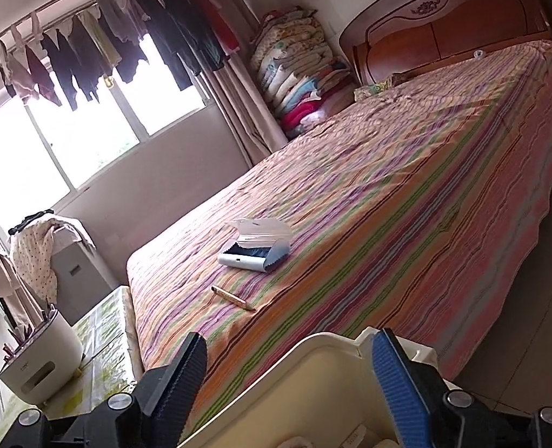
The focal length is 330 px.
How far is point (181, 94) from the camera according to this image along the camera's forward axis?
113.23 inches

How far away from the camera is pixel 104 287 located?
202.6 centimetres

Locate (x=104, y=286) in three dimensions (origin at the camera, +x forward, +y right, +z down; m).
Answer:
(2.027, -1.173, 0.402)

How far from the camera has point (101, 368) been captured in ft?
1.66

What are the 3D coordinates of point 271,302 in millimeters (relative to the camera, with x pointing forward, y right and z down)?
(379, -5, 91)

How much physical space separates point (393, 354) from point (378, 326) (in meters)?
0.35

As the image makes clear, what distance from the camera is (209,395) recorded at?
0.32 m

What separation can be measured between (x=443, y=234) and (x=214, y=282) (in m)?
0.38

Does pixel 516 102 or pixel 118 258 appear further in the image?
pixel 118 258

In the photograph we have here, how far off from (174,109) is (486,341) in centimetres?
297.4

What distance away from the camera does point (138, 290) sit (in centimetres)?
89.0

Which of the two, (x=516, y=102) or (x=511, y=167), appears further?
(x=516, y=102)

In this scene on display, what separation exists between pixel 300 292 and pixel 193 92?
2.98 m

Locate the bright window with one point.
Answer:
(85, 138)

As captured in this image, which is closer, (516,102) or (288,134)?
(516,102)

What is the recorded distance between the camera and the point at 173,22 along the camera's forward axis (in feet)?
7.08

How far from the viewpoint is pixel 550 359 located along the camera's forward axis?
0.46 m

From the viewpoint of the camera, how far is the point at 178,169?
281.7 centimetres
